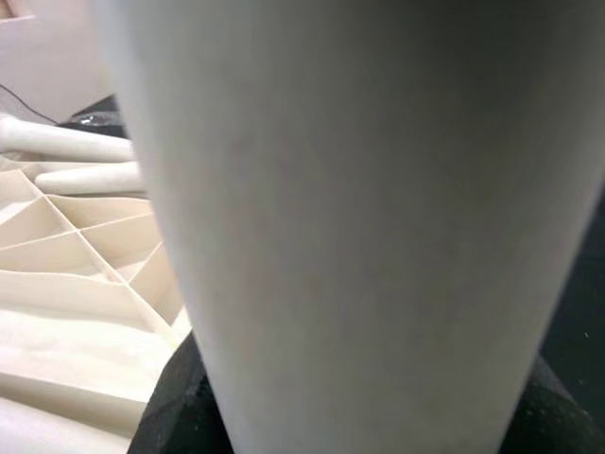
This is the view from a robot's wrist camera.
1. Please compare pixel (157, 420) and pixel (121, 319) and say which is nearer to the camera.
pixel (157, 420)
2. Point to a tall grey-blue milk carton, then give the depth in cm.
There isn't a tall grey-blue milk carton in this view.
